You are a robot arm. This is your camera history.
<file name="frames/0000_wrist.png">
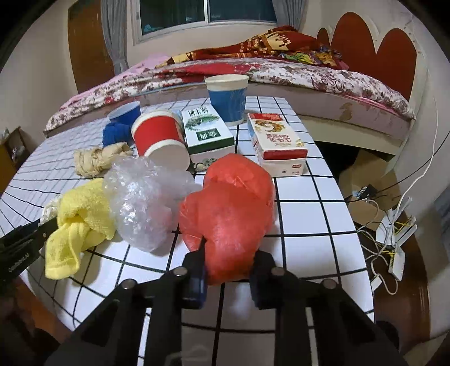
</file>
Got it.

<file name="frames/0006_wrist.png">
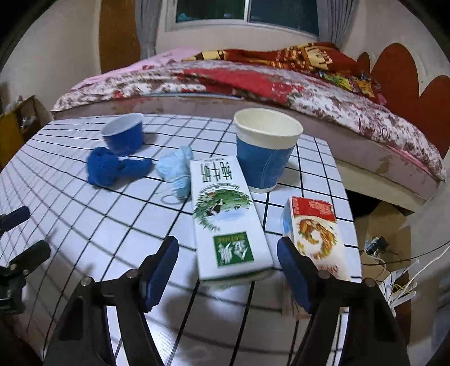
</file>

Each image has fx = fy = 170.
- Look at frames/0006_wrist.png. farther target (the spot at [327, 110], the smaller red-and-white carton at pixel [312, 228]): The spot at [327, 110].
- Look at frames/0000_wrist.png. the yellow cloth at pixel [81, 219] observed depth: 114 millimeters.
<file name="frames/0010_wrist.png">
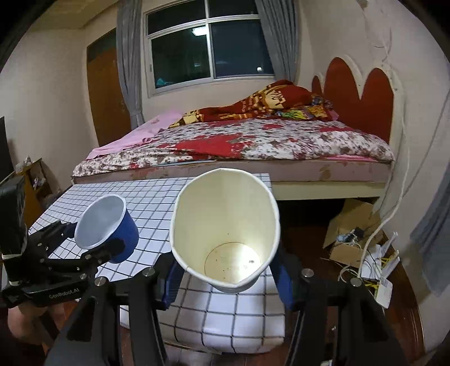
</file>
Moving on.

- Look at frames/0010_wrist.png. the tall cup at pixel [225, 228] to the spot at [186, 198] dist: 44 millimeters.
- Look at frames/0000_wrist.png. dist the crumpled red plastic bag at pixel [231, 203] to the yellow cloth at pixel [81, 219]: 135 millimeters.
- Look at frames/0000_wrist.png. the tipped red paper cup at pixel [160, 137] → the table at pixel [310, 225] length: 169 millimeters.
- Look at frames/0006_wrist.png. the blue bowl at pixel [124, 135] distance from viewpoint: 229 millimeters.
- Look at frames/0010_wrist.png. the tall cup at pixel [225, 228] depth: 133 millimeters.
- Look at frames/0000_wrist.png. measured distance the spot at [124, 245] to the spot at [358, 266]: 211 millimeters.
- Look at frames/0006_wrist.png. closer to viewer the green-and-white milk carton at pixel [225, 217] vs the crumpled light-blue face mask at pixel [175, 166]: The green-and-white milk carton.
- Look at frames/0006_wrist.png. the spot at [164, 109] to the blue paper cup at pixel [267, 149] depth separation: 262 millimeters.
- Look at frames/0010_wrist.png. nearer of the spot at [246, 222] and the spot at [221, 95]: The spot at [246, 222].
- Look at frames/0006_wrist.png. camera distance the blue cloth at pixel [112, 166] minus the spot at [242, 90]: -174 millimeters.
